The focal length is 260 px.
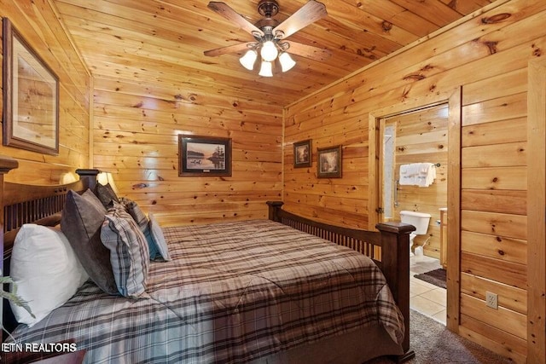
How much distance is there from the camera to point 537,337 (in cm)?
164

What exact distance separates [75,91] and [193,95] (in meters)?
1.48

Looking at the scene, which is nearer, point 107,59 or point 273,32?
point 273,32

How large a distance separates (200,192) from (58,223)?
2129mm

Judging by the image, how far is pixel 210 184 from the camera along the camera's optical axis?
12.5 feet

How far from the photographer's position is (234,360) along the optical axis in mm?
1212

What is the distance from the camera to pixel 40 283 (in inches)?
39.8

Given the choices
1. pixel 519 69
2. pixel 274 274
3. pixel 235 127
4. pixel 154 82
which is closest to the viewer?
pixel 274 274

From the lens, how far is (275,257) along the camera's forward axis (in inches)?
66.7

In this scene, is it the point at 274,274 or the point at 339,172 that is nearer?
the point at 274,274

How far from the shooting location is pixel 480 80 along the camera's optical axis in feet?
6.31

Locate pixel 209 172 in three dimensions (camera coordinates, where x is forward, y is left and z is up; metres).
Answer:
(3.80, 0.94, 0.14)

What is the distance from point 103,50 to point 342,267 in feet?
9.66

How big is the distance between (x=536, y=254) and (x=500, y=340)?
0.69m

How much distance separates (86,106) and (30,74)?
169 centimetres

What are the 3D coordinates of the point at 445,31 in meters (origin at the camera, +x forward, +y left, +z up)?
(2.13, -1.44, 1.25)

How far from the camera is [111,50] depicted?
254 cm

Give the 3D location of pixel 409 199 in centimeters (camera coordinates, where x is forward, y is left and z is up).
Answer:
(452, -241, -32)

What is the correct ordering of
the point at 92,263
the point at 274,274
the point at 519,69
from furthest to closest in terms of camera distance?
the point at 519,69
the point at 274,274
the point at 92,263

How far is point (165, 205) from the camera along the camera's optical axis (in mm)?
3545

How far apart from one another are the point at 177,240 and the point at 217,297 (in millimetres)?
1116

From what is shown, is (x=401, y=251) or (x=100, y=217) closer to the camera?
(x=100, y=217)

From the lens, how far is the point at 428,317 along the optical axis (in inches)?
92.1
